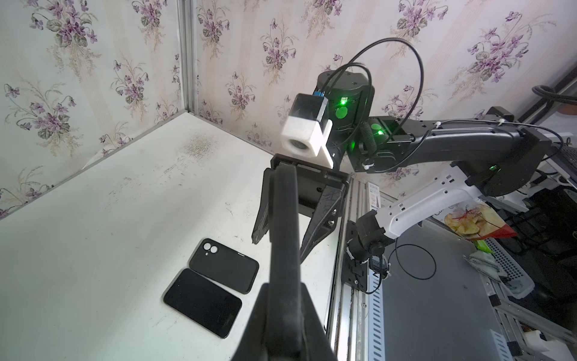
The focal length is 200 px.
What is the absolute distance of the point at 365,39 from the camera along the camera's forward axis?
575 mm

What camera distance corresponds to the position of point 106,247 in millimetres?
435

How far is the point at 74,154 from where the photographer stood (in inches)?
20.95

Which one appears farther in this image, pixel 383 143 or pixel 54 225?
pixel 54 225

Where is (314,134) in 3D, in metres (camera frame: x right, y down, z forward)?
(0.026, -0.036, 0.178)

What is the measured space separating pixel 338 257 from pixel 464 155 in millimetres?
383

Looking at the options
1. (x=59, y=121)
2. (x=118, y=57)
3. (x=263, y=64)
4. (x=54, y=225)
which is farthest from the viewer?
(x=263, y=64)

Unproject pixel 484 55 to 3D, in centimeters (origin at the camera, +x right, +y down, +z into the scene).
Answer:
(50.8, -28.9, 51.4)

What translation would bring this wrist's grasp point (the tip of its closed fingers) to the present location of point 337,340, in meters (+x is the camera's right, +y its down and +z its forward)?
(0.118, 0.285, 0.353)

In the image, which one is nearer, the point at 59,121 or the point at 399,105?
the point at 59,121

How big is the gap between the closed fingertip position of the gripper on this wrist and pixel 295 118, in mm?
131

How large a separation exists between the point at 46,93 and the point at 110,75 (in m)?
0.147

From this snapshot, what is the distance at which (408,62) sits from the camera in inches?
22.62

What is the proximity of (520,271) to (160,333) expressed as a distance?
160.6cm

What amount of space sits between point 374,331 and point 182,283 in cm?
45.0

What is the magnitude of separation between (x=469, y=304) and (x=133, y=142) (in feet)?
3.721

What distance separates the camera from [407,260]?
643 mm

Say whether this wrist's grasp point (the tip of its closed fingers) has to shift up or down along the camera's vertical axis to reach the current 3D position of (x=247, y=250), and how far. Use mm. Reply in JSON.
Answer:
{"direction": "down", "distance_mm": 123}

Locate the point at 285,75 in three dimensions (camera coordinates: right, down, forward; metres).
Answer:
(0.003, -0.331, 0.699)

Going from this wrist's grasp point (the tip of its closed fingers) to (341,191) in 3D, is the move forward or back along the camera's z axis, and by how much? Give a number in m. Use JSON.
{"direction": "forward", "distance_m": 0.131}

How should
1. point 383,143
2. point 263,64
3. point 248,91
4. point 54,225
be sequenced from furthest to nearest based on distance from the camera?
point 248,91 > point 263,64 > point 54,225 > point 383,143

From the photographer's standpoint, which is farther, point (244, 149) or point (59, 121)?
point (244, 149)

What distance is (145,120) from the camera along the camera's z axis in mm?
704

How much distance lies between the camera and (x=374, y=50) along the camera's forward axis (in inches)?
22.94

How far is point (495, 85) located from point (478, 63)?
0.255 feet

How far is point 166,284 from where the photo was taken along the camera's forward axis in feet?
1.392

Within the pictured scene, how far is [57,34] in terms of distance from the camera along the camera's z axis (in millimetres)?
427
